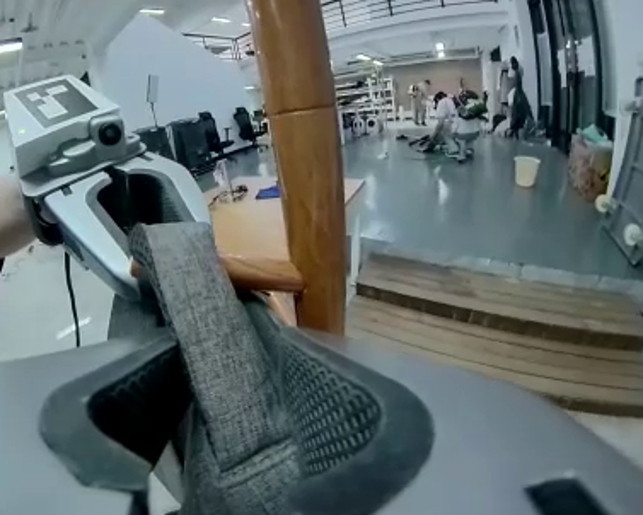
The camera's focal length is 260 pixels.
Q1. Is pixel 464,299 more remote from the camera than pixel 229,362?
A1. yes

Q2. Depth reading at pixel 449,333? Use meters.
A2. 1.50

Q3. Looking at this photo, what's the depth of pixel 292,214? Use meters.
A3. 0.13

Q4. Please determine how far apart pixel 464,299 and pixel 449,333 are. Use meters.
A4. 0.22

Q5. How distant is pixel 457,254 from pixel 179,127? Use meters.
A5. 4.38

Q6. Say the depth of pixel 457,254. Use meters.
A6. 1.88

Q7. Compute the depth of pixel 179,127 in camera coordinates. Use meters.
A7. 3.59

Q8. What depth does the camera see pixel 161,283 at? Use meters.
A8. 0.09

